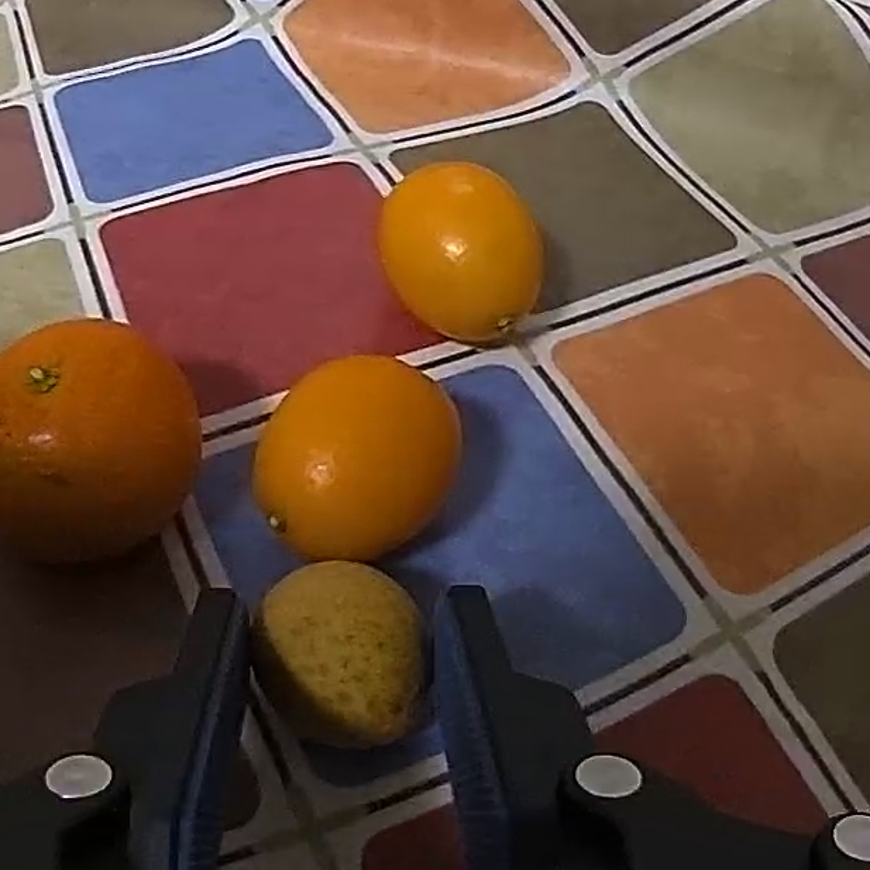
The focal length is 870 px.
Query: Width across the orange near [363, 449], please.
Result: 3 cm
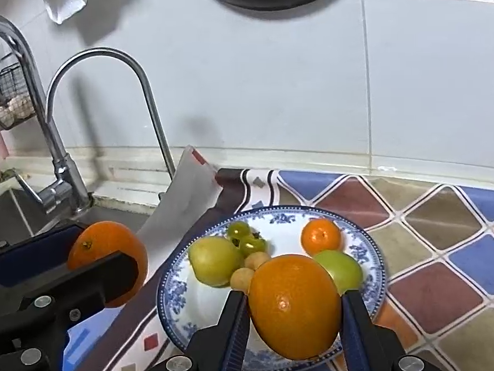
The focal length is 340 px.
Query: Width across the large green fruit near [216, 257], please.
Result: 5 cm
